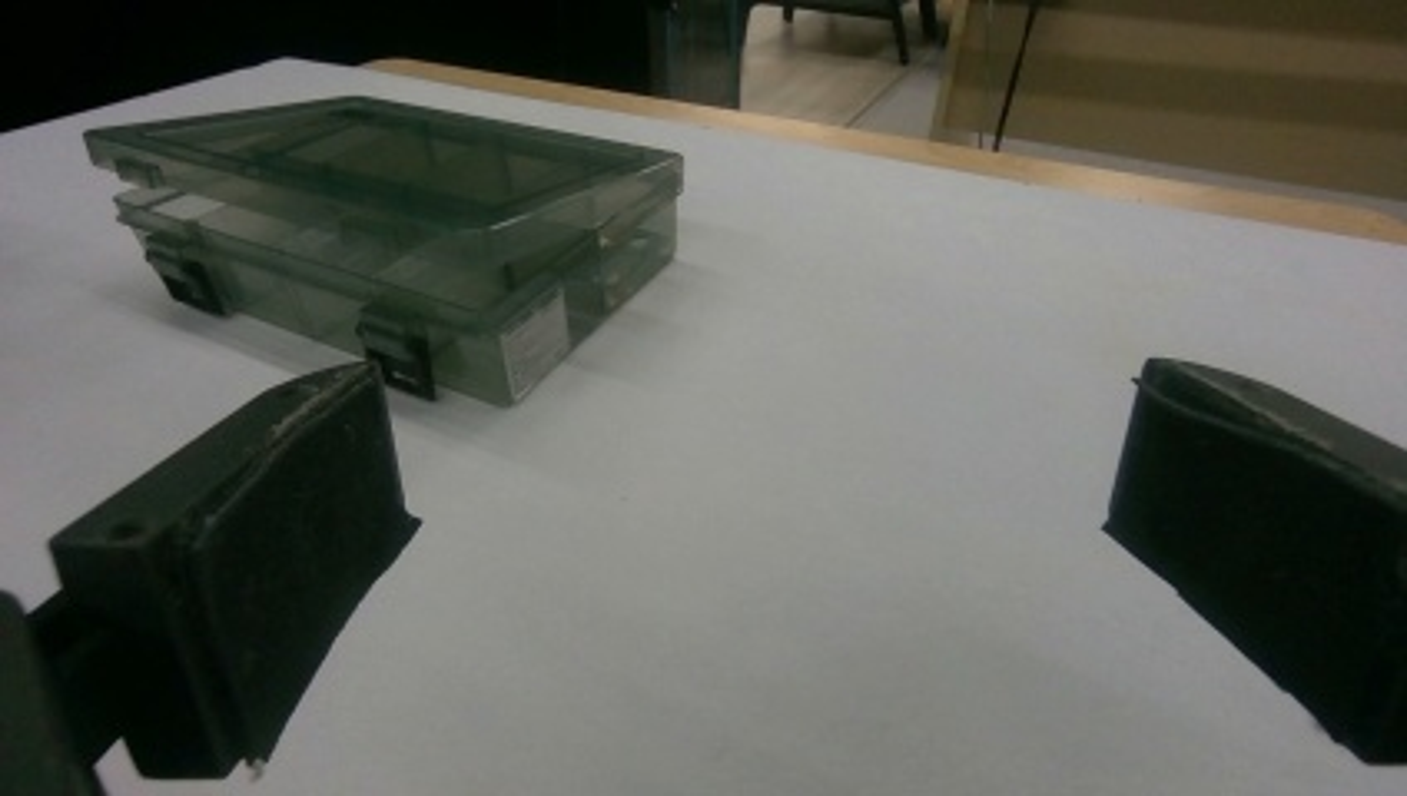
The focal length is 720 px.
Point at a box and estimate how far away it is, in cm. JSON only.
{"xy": [433, 237], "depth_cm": 26.0}
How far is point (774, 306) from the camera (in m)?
0.306
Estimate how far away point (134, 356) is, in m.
0.279
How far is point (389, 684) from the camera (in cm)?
17.3
